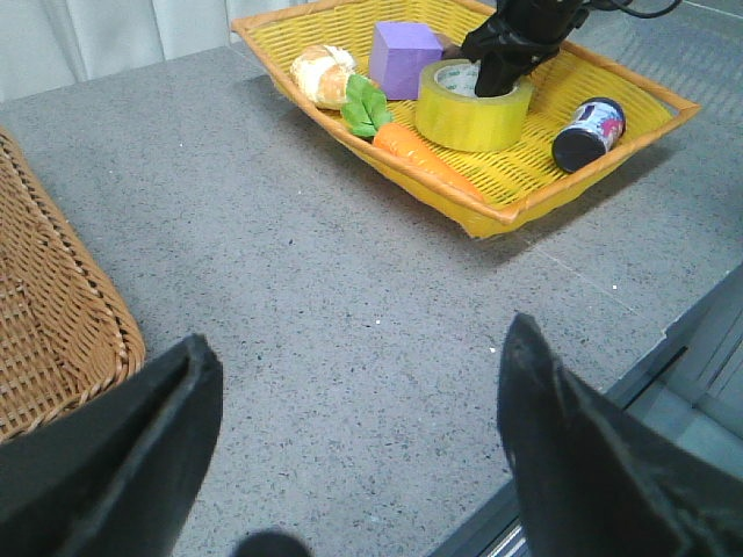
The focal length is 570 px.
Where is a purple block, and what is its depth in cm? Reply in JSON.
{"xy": [403, 46], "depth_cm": 58.2}
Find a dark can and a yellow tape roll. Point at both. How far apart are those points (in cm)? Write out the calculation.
Dark can: at (597, 127), depth ≈ 50.2 cm
Yellow tape roll: at (460, 121), depth ≈ 53.2 cm
Difference in the image plane ≈ 11.6 cm
Depth difference = 53.2 - 50.2 = 3.0 cm
Distance = √(difference in the image plane² + depth difference²) = √(11.6² + 3.0²) = 12.0 cm
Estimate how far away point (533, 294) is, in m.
0.424
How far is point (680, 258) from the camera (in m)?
0.458
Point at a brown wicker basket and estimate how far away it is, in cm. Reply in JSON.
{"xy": [71, 339], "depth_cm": 34.2}
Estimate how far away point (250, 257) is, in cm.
44.9
